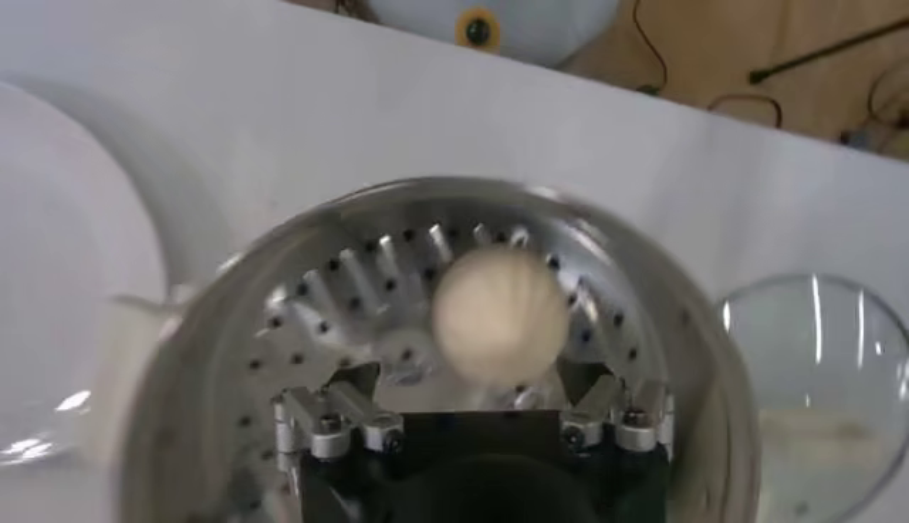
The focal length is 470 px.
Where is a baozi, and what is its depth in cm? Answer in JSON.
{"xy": [490, 316], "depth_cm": 23.3}
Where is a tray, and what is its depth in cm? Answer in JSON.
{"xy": [306, 334], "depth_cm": 27.0}
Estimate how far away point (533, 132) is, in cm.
40.9
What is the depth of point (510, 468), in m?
0.13
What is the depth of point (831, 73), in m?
1.21
